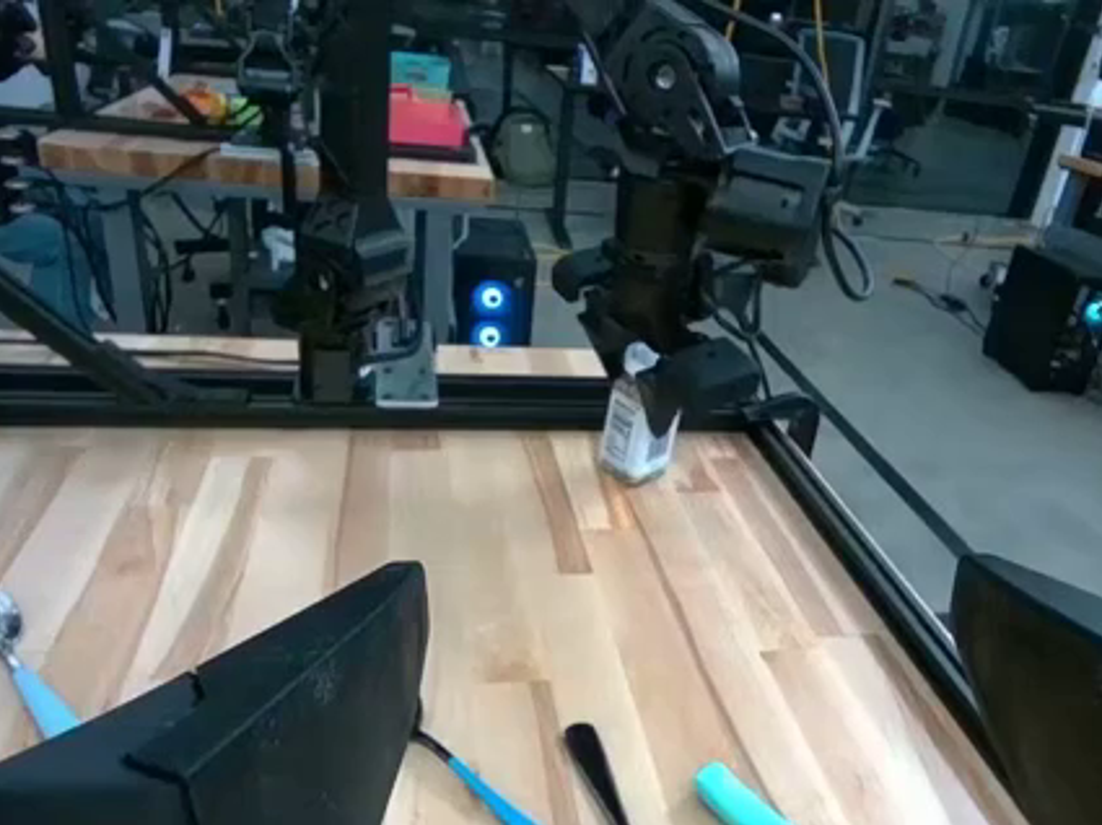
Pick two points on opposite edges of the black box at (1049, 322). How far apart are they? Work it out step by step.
Real span ≈ 51.1 cm
Edges: (1025, 384), (1074, 261)
Span in the image = √((1074 - 1025)² + (384 - 261)²) = 132 px
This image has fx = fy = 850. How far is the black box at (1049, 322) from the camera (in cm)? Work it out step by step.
Depth = focal length × real span / span in the image = 850 × 51.1 / 132 = 329.1 cm
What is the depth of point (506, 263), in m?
2.373
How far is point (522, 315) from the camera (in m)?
2.459
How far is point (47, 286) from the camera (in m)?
1.509
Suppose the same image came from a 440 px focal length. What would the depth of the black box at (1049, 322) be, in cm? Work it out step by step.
Depth = focal length × real span / span in the image = 440 × 51.1 / 132 = 170.3 cm
